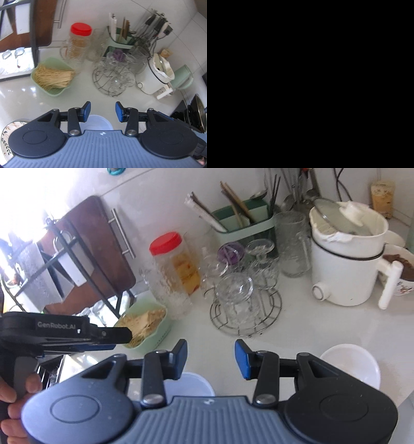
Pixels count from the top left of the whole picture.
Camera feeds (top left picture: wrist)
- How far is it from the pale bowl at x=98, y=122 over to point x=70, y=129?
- 267 millimetres.
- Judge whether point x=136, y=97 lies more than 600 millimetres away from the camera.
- No.
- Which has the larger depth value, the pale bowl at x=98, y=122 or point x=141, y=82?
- Point x=141, y=82.
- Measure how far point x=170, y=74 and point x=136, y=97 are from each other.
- 254 millimetres.
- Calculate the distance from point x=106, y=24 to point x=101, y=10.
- 86 millimetres.
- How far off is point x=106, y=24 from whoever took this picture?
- 428 millimetres.
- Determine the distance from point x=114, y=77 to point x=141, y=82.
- 202 millimetres.
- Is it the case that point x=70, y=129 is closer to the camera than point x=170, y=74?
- Yes.
